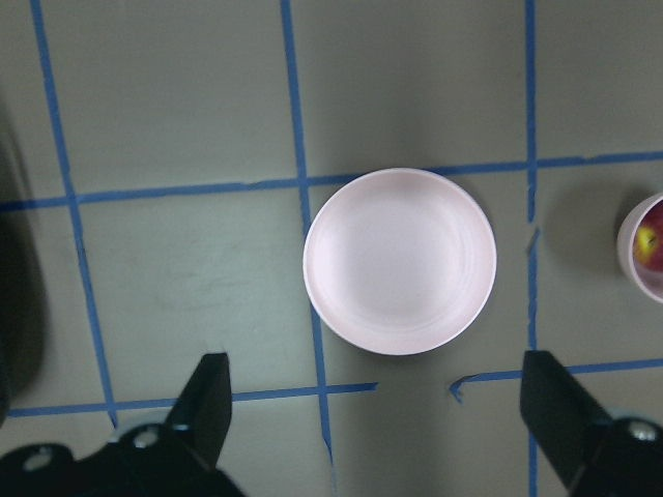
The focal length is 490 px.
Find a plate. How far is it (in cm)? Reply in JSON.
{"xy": [401, 253], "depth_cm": 51.8}
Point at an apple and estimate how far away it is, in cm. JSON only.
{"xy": [647, 243], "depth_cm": 51.2}
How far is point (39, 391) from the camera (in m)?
0.54
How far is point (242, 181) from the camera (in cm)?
50.3
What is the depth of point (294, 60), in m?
0.48
